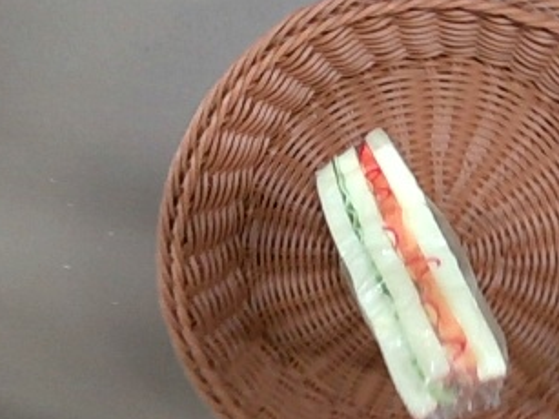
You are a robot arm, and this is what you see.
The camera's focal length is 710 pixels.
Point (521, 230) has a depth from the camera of 0.384 m.
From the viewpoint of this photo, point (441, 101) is 0.385 m away.
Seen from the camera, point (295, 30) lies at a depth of 0.352 m.
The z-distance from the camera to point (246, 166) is 0.402 m.
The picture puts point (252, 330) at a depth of 0.422 m.
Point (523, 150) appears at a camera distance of 0.376 m.
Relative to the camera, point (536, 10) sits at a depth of 0.330 m.
